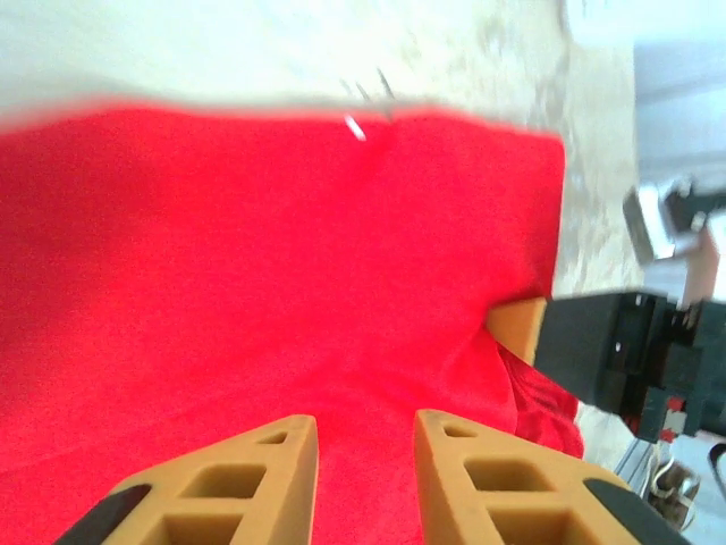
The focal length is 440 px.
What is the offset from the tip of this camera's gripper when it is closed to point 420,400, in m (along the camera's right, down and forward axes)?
(0.031, 0.032, 0.131)

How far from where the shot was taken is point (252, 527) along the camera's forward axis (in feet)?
0.180

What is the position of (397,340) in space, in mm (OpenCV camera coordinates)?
(19, 34, 215)

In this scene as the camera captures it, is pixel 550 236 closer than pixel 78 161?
No

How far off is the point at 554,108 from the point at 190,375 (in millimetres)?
310

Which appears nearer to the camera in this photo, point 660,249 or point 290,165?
point 290,165

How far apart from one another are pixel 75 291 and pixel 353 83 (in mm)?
139

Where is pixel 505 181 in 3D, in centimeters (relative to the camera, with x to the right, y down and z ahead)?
(8.6, -5.2, 25.7)

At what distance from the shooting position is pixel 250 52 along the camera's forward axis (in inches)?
6.42

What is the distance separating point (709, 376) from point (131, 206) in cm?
23.6

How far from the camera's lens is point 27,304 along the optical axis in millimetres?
119

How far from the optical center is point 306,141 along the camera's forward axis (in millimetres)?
172

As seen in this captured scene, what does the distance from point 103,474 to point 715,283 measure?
10.46 inches

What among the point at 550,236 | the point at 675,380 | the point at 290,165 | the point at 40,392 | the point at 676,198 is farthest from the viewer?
the point at 550,236

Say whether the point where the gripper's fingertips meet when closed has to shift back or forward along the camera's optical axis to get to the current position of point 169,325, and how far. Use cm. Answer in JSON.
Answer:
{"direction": "forward", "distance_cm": 5.0}

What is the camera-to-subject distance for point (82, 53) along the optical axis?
0.420ft

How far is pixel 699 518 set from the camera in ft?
1.899

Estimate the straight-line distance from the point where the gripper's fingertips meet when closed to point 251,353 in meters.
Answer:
0.082

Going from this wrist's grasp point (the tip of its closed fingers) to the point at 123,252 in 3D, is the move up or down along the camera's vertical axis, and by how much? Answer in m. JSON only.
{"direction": "up", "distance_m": 0.039}

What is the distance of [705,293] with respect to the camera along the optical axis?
21.2 cm

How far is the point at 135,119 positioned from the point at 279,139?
0.050m

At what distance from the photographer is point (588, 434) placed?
0.395 m

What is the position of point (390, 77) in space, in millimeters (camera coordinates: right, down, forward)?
(16, -92, 212)

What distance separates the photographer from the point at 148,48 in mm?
140

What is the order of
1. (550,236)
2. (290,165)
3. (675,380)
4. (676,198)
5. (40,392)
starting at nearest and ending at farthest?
(40,392)
(290,165)
(675,380)
(676,198)
(550,236)

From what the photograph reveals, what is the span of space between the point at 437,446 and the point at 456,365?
17.7cm

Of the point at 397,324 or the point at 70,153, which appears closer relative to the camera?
the point at 70,153
